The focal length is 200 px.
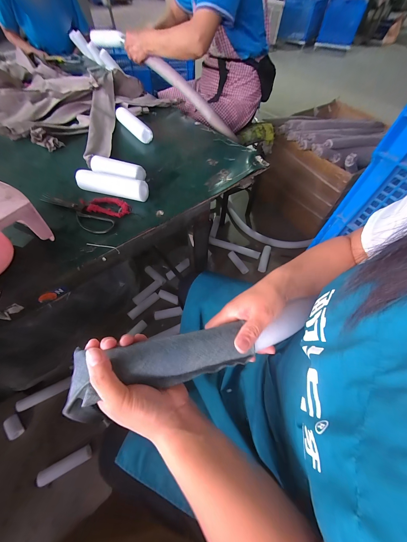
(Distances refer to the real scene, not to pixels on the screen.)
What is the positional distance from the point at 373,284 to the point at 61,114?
41.74 inches

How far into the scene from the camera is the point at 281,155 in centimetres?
121.4

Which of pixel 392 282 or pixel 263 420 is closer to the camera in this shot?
pixel 392 282

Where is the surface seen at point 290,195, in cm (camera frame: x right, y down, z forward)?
(55.4, -47.7, 128.4)

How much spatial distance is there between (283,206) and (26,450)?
1.717 meters

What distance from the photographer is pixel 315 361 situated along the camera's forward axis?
202mm

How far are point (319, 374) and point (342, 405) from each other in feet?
0.100

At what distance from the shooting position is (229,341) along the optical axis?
9.57 inches

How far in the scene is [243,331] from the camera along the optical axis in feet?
0.796

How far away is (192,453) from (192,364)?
82mm

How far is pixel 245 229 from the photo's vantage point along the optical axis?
53.15 inches

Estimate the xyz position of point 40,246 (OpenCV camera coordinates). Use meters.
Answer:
(-0.323, -0.049, 0.402)

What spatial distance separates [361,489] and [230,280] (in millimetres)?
441

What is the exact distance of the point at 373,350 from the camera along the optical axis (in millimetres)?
169

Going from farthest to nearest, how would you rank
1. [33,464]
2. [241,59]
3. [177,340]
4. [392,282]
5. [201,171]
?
[241,59] → [33,464] → [201,171] → [177,340] → [392,282]

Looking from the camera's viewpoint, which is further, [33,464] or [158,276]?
[158,276]

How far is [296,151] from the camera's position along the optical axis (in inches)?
45.35

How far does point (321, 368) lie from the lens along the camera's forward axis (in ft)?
0.643

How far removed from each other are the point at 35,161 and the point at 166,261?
65.1cm

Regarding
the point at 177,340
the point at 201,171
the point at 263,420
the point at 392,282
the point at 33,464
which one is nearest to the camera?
the point at 392,282

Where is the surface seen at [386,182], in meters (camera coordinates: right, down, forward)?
(0.347, -0.168, 0.384)

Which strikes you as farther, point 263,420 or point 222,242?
point 222,242

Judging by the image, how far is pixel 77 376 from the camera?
0.215 m
